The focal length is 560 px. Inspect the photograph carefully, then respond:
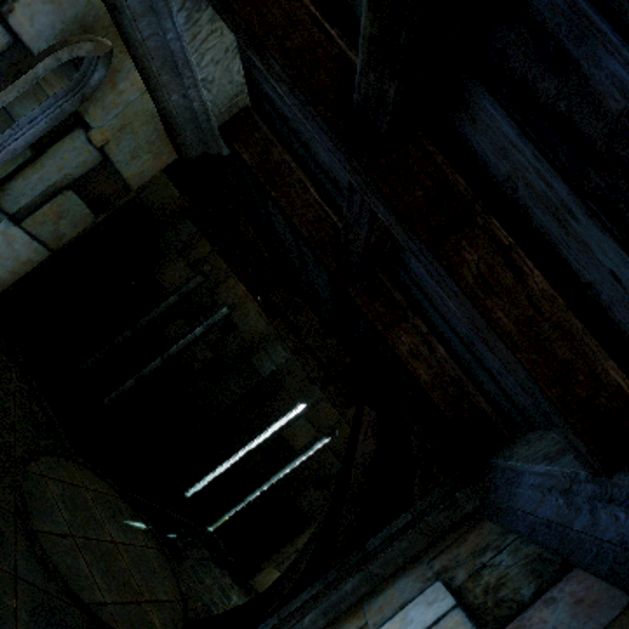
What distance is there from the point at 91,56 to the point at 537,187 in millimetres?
2452

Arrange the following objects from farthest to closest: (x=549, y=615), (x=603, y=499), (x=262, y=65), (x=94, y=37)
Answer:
1. (x=94, y=37)
2. (x=262, y=65)
3. (x=603, y=499)
4. (x=549, y=615)

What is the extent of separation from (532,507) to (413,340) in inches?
56.0

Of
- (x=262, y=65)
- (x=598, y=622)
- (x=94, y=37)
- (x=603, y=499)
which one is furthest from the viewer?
(x=94, y=37)

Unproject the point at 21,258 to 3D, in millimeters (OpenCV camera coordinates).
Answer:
(-2102, -364, 4059)

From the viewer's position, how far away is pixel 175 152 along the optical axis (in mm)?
4344

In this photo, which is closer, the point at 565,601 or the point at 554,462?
the point at 565,601

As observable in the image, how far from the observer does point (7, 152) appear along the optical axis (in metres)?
3.18

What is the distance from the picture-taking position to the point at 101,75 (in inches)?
127

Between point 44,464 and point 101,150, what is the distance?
5.58 metres

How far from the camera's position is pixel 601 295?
190 centimetres

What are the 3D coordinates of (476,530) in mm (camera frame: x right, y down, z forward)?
(890, 1200, 2932)

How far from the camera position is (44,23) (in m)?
2.83

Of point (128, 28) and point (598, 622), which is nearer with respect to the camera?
point (598, 622)

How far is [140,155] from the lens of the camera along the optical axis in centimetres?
408

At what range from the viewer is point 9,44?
2.78 m

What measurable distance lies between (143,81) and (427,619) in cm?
333

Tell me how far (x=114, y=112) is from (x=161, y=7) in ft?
2.42

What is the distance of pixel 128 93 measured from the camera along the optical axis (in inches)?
139

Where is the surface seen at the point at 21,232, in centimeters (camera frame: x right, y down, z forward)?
(-197, -51, 383)

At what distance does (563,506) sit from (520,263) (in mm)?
1040

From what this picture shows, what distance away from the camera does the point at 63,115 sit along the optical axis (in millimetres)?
3257

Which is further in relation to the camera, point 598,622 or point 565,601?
point 565,601
